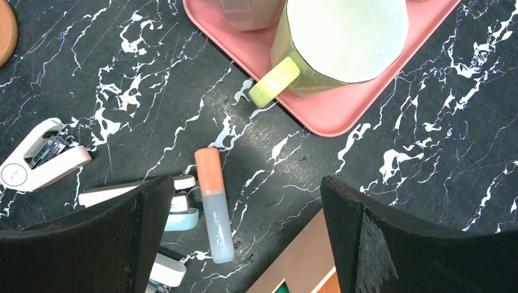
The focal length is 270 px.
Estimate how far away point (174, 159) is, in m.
0.271
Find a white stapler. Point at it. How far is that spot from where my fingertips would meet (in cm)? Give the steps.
Where the fingertips would meet: pixel (245, 180), depth: about 14.9 cm
White stapler: pixel (36, 165), depth: about 23.8 cm
Ahead = object depth - fingertip depth = 23.8 - 14.9 = 8.9 cm
Right of the fingertips: about -19.5 cm
Down from the fingertips: about -0.3 cm
Distance = sqrt(ahead^2 + right^2 + down^2) = sqrt(8.9^2 + (-19.5)^2 + (-0.3)^2) = 21.4 cm
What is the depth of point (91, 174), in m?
0.263
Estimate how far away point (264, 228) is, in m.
0.285
